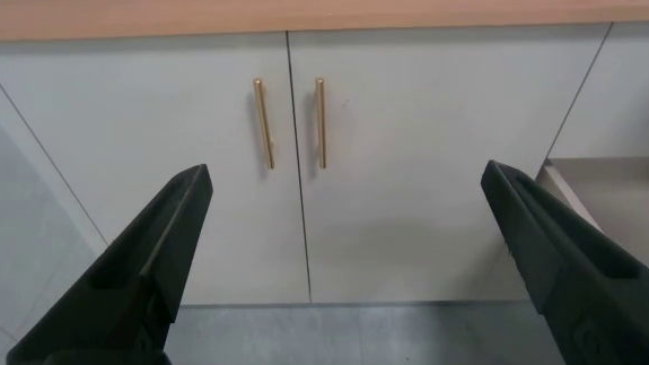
How far from the camera would you say the cabinet doors near [295, 209] is? 26.2 in
Is it more than 30 in from the camera to the spot at [474, 14]? Return a boolean. false
At what distance from the camera does the spot at [8, 300] appear? 21.8 in
Estimate the camera's range to the spot at [358, 162]. 23.3 in
Assess if the spot at [580, 110] is at a larger distance from the camera than the spot at [272, 231]. Return a boolean. false
How distant is the cabinet doors near [295, 209] from the spot at [272, 231]? 3.0 in
From this vantage point, how far off is the spot at [552, 122]? 21.7 in
